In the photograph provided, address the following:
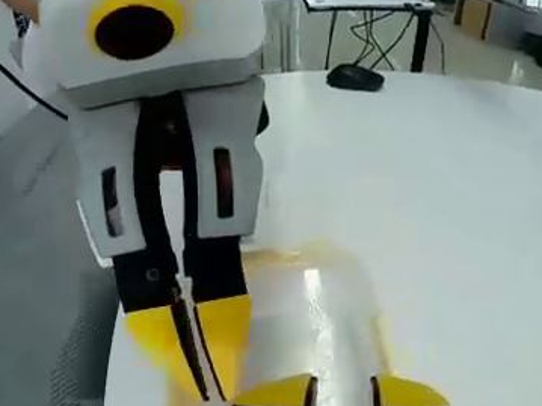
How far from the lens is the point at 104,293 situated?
11.02 inches

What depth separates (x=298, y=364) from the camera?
0.693 feet

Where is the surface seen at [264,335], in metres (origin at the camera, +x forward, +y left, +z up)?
(0.231, 0.008, -0.102)

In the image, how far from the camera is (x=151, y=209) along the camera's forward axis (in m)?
0.139

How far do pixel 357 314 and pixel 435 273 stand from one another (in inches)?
3.28

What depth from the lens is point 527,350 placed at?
17.7 cm

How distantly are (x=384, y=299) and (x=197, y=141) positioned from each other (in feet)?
0.645

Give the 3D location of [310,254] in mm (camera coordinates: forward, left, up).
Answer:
(281, -35, -46)

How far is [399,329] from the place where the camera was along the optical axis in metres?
0.218

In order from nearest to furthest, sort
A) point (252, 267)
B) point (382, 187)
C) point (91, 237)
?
point (91, 237) → point (252, 267) → point (382, 187)

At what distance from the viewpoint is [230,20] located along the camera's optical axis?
3.41 inches

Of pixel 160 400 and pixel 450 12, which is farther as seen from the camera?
pixel 450 12

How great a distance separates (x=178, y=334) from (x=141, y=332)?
18 mm

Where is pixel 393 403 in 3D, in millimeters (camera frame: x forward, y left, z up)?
(80, -36, -64)

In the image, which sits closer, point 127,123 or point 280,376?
point 127,123

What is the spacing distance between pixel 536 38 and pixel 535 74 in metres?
0.967

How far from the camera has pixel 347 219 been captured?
30.6cm

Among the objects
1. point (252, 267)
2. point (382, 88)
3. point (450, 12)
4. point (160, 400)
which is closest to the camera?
point (160, 400)

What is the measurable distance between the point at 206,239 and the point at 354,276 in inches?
6.56

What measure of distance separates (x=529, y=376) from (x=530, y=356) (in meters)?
0.019

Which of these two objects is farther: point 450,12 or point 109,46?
point 450,12

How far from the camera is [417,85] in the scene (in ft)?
1.739

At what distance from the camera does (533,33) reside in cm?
287.6
